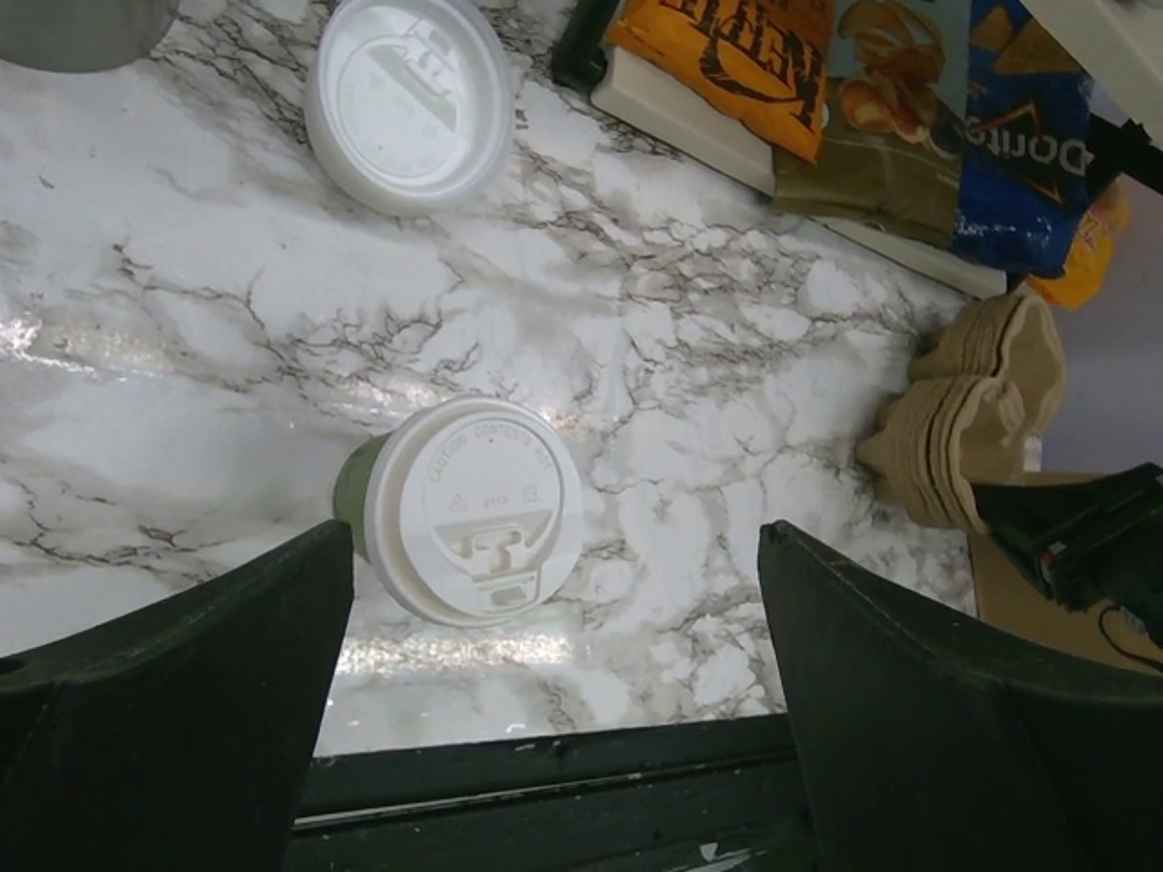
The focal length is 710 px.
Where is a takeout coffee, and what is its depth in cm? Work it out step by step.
Position in the image: (477, 515)
Edges: (410, 416), (528, 612)
Apparent size = √((528 - 410)² + (612 - 416)²) = 229 px
True size ≈ 8.5 cm
Depth = focal length × true size / apparent size = 710 × 8.5 / 229 = 26.4 cm
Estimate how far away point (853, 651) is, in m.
0.097
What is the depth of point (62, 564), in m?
0.287
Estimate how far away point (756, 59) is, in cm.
42.8
